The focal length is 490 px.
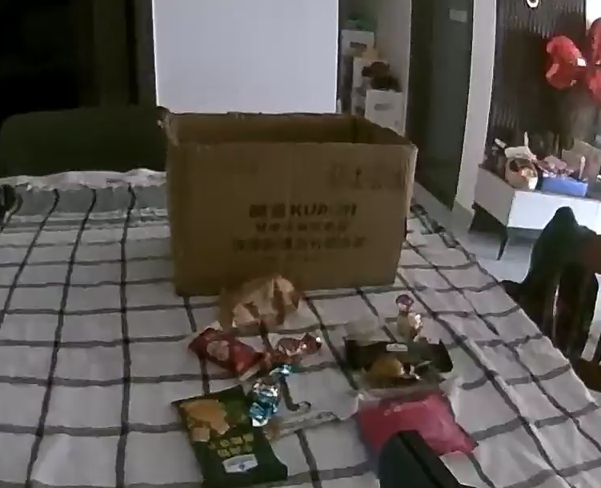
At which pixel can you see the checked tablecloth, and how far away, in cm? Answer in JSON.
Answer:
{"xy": [102, 358], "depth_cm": 35.7}

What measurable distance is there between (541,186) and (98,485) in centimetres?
247.9

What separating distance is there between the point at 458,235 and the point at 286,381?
95.25 inches

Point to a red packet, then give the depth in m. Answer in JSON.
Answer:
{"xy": [226, 350], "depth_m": 0.361}

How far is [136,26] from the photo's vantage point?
139.4 cm

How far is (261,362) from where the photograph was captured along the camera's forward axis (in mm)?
361

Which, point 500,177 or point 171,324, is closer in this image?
point 171,324

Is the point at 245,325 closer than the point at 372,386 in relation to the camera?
No

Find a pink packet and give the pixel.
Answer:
[418,422]

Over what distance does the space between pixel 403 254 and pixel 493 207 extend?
209.0 cm

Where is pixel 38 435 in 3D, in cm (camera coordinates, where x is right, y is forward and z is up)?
(-16.9, 27.3, -12.7)

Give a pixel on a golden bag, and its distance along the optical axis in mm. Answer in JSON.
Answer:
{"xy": [262, 302], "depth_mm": 416}

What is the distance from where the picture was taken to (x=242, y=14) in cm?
143.5

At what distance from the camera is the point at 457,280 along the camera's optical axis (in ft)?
1.78

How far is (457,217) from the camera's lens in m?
2.88

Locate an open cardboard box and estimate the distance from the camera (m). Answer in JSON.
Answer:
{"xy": [290, 202], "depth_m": 0.440}

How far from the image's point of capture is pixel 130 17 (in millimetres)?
1446

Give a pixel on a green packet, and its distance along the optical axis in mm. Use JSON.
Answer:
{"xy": [230, 442], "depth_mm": 284}

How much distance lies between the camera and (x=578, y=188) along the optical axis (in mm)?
2319

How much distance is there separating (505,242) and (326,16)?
1.52 m

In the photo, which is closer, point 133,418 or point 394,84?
point 133,418

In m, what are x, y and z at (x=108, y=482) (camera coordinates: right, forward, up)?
(-0.109, 0.251, -0.142)

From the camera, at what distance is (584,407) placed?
35.2 centimetres
